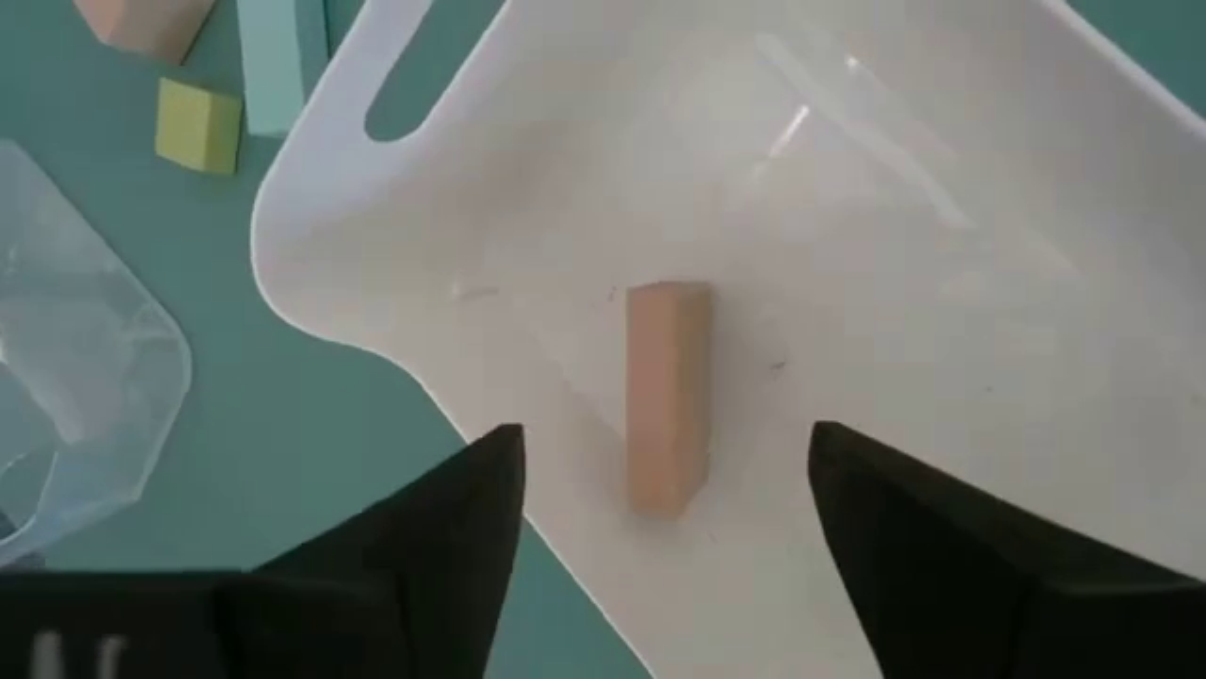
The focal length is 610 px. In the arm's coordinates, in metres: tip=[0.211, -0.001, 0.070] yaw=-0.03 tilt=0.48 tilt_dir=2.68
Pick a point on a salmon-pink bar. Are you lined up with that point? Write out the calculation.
Salmon-pink bar: at (669, 395)
Where the gripper would land: (750, 371)
Gap right in the image ≈ -0.015 m
Gap up in the image ≈ -0.002 m
Image right, in the arm's axes = (cos(yaw), sin(yaw)) = (cos(-0.03), sin(-0.03)) = (1.000, -0.030)
Image up, in the arm's axes = (-sin(yaw), cos(yaw)) = (0.030, 1.000)
Move = gap right × image right + gap up × image up = -0.015 × (1.000, -0.030) + (-0.002) × (0.030, 1.000) = (-0.015, -0.002) m
Target = tip + move = (0.211, -0.001) + (-0.015, -0.002) = (0.196, -0.003) m
Distance to move = √((-0.015)² + (-0.002)²) = 0.015 m
Lined up (within 0.02 m)? 0.015 < 0.02, so yes
